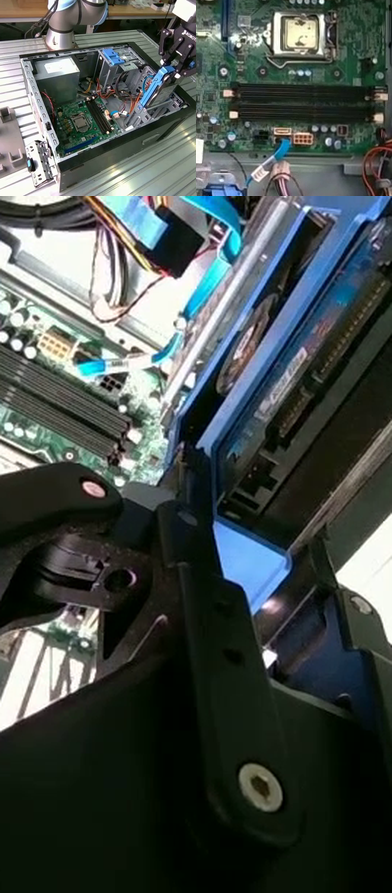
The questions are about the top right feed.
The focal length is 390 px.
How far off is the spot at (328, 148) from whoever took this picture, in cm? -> It's roughly 41.0 centimetres from the lens.
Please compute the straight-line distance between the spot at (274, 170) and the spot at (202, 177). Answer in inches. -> It's about 5.5 inches.
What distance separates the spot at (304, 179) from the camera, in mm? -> It's about 412 millimetres away.
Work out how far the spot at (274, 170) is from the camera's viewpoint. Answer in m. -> I'd say 0.398 metres.
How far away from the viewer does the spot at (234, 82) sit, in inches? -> Somewhere near 15.5 inches.
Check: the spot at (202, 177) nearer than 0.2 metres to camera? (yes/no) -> No
